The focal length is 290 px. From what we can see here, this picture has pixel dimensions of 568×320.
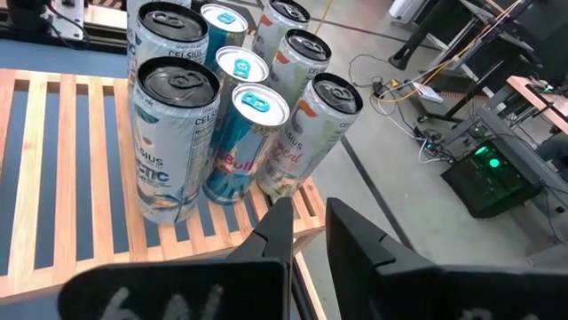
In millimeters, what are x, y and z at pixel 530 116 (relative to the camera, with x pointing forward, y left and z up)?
(2171, -1863, 347)

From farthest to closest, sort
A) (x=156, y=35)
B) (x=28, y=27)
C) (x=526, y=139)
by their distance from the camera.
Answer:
(x=526, y=139)
(x=28, y=27)
(x=156, y=35)

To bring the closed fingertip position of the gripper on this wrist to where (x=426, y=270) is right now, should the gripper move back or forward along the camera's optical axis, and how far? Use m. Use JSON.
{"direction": "back", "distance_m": 0.066}

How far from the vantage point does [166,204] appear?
0.832 ft

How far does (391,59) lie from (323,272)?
301.6 cm

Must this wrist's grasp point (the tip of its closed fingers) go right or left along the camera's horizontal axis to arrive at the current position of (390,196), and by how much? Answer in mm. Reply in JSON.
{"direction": "right", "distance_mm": 723}

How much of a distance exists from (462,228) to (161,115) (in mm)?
2496

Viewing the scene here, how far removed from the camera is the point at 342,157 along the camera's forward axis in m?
2.093

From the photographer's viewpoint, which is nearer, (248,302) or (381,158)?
(248,302)

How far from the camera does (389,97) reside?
2.958 meters

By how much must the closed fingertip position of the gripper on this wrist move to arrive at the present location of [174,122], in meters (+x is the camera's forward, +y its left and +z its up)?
(0.074, 0.084, 0.044)

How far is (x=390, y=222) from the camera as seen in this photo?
74.64 inches

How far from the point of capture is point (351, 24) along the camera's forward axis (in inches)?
150.64

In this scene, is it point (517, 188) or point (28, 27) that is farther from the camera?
point (517, 188)

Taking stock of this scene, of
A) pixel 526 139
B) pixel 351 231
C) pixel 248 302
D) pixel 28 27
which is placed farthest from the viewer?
pixel 526 139

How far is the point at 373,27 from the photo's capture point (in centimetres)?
411.7

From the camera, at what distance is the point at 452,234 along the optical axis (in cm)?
207.5

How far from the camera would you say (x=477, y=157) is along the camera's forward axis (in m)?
2.251

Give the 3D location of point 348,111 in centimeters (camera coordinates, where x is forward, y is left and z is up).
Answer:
(25.8, -5.4, 4.5)

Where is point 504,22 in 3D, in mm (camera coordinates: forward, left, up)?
(2231, -1711, 1095)

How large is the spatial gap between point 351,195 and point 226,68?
174.0cm

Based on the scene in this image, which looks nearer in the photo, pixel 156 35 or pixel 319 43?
pixel 156 35

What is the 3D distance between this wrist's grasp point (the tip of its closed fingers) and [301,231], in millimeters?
248

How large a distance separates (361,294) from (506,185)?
8.461 feet

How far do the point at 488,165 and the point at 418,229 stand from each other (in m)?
0.815

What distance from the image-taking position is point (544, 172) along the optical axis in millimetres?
1980

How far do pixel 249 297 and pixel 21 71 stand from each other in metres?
0.429
